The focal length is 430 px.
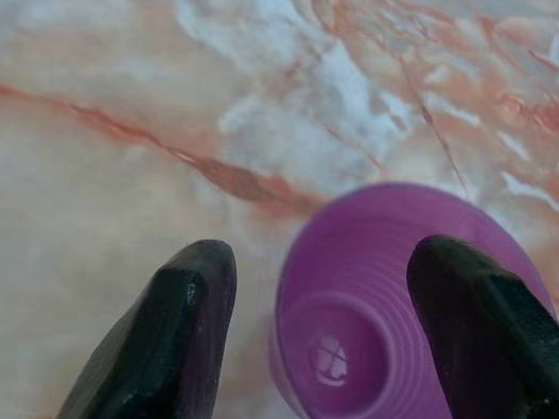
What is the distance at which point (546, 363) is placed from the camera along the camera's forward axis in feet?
0.188

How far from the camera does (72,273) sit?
165 millimetres

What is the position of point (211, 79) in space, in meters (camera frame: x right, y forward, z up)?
(-0.034, 0.222, 0.066)

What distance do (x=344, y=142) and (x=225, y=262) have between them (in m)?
0.140

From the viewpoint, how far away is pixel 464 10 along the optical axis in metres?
0.290

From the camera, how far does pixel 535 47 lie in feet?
0.939

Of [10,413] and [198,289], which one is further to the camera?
[10,413]

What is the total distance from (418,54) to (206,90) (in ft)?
0.435

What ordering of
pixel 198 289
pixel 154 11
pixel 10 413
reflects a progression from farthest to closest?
pixel 154 11, pixel 10 413, pixel 198 289

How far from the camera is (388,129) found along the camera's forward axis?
229 millimetres

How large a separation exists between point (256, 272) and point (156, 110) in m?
0.092

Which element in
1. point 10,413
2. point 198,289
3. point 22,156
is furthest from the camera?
point 22,156

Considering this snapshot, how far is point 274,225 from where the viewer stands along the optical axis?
0.623 ft

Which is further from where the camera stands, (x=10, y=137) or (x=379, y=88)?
(x=379, y=88)

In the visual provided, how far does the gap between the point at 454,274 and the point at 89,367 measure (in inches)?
2.57

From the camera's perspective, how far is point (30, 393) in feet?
0.471

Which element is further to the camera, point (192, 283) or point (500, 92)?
point (500, 92)

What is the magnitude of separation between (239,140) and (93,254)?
0.271 ft

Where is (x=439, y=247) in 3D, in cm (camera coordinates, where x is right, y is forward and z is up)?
(3.5, 9.2, -0.8)

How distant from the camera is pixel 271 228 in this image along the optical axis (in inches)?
7.44

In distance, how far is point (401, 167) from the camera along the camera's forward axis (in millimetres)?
219

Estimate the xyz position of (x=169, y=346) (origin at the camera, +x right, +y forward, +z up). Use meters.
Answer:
(-0.016, 0.061, -0.020)

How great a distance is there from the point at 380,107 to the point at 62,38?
16.4cm
